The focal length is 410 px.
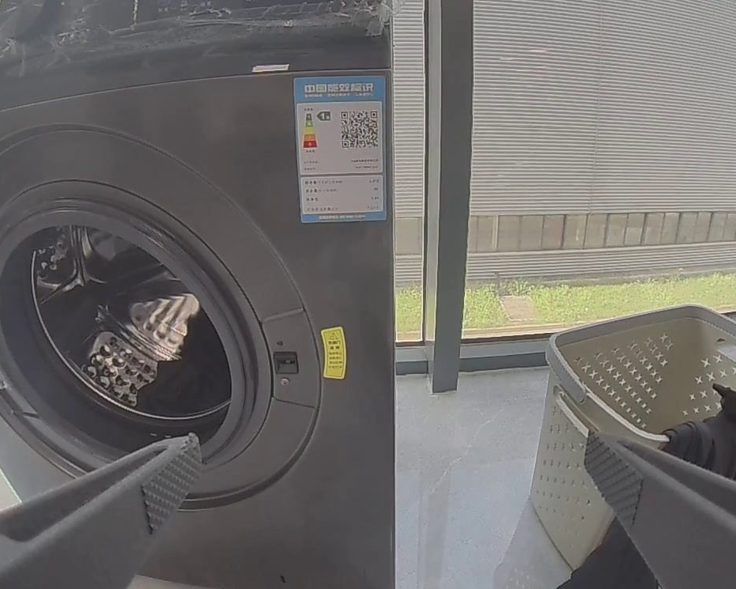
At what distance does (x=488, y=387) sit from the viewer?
3.509 ft

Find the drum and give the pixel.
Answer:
(123, 338)

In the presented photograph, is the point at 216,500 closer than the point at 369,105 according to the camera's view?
No

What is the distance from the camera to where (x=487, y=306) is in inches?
44.07

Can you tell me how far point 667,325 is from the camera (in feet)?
2.178

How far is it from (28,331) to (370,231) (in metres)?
0.447

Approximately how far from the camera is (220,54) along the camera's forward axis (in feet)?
0.844

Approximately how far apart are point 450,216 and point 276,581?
741mm

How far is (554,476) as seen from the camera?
2.022 ft

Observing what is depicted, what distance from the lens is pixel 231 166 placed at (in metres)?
0.299

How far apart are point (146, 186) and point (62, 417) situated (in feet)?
1.120

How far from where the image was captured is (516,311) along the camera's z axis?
113.0 cm

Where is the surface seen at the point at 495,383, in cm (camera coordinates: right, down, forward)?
(34.0, 24.6, 108.0)

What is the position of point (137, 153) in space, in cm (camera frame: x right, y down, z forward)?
(-19.0, -10.9, 29.6)

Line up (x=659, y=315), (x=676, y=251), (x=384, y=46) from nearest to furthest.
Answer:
(x=384, y=46), (x=659, y=315), (x=676, y=251)

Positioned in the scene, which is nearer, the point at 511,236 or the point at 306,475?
the point at 306,475

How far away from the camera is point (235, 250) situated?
0.335m

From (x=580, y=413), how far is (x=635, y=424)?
1.226ft
